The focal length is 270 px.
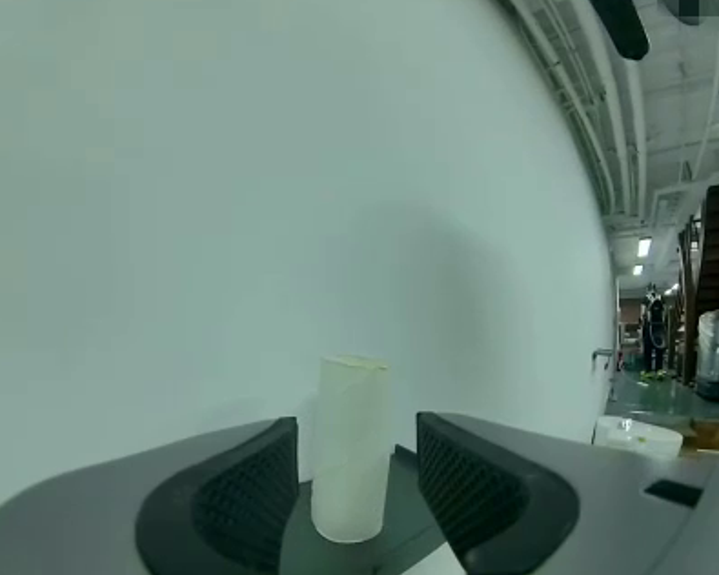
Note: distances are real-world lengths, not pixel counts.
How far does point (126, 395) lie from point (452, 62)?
557 mm

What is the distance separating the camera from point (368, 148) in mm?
227

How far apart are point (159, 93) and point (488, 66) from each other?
0.656m

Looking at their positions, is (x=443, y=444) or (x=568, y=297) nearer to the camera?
(x=443, y=444)

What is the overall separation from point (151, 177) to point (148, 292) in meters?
0.063

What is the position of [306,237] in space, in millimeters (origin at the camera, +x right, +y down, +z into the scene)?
(-36, -35, 185)

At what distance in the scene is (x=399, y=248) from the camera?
9.62 inches

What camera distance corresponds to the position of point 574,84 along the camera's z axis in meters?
1.131

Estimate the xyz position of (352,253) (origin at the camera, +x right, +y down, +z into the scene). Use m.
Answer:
(-0.006, -0.026, 0.210)

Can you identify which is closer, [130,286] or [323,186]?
[130,286]

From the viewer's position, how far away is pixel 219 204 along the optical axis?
0.148 metres

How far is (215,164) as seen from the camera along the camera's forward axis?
14.6 centimetres

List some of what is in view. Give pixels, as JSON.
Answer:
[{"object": "old cardboard tube", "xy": [354, 443]}]

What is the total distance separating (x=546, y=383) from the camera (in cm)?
55.9

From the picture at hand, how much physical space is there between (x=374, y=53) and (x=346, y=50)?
0.139 feet

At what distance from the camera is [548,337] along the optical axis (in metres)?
0.567

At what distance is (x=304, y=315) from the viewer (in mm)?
181

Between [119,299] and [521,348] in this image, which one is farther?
[521,348]
